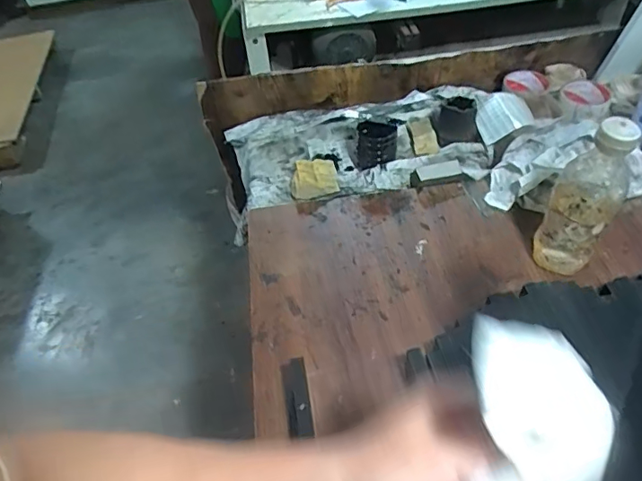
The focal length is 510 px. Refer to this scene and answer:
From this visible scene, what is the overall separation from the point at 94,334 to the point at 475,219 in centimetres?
147.7

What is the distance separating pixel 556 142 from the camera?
70.0 cm

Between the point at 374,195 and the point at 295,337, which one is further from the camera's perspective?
the point at 374,195

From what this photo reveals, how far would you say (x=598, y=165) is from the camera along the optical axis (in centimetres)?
54.6

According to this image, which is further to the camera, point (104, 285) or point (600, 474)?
point (104, 285)

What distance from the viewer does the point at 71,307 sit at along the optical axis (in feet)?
5.886

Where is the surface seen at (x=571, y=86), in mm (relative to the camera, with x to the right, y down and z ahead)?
(426, -262, 854)

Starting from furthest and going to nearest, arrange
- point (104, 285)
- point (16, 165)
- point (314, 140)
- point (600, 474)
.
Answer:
point (16, 165)
point (104, 285)
point (314, 140)
point (600, 474)

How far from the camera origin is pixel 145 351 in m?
1.733

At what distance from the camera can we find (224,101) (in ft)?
2.966

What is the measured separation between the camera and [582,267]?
63.0 cm

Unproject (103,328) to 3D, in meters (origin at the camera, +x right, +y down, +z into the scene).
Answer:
(-0.736, 0.300, 1.754)

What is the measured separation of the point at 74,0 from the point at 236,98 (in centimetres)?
205.4

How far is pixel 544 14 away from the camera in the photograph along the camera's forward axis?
4.871 ft

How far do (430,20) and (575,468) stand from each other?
3.615ft

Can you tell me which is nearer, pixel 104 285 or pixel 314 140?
pixel 314 140

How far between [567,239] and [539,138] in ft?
0.633

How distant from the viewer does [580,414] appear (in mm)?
255

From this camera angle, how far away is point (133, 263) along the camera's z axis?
195.0 cm

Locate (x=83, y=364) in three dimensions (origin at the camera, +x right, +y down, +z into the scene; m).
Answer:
(-0.802, 0.421, 1.754)

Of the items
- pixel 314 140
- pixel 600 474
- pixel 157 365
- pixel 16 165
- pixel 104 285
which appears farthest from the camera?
pixel 16 165

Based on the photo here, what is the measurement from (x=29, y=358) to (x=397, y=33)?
1583 millimetres

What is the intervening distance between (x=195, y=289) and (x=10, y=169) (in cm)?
119.8
